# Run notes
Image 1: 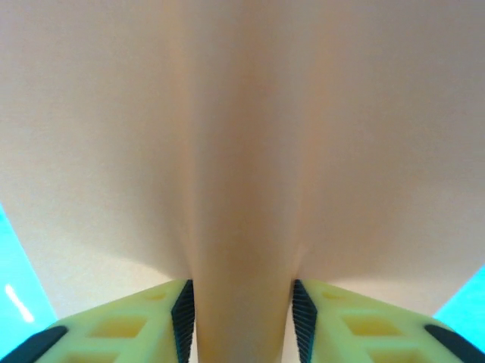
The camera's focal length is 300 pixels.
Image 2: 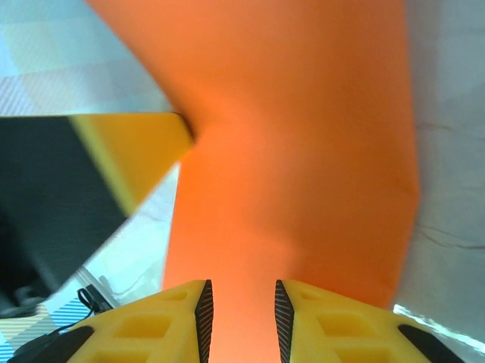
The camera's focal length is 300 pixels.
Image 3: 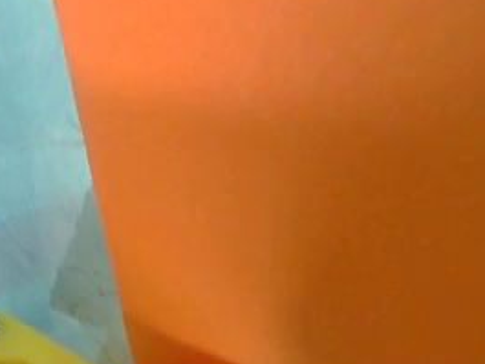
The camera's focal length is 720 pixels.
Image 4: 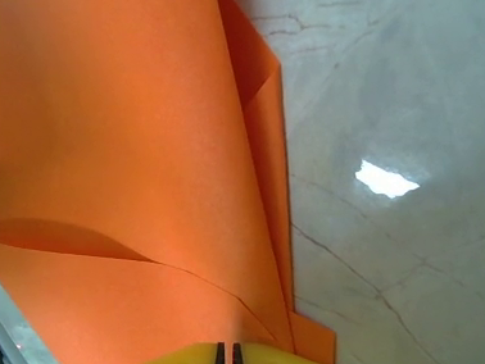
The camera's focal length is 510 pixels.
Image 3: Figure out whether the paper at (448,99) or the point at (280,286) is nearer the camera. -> It's the paper at (448,99).
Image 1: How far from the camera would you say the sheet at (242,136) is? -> The depth is 68 millimeters.
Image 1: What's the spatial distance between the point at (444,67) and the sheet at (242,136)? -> They're about 45 millimeters apart.
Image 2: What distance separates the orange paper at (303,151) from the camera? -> I'd say 85 millimeters.
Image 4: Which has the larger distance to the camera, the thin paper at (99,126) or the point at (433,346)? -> The thin paper at (99,126), by depth.
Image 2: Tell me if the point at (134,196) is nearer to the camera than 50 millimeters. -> No.
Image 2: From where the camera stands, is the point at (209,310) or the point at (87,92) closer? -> It's the point at (209,310).
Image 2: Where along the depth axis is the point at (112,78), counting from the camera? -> Approximately 150 millimeters.
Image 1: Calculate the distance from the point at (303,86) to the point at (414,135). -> Somewhere around 30 millimeters.
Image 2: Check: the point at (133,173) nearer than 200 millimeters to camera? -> Yes.
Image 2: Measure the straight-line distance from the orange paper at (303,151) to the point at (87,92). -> It comes to 154 millimeters.
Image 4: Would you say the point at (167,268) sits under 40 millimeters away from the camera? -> No.
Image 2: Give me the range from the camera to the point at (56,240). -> The point at (56,240) sits about 91 millimeters away.
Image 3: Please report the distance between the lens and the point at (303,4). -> Around 81 millimeters.
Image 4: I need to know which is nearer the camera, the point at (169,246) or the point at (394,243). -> The point at (394,243).
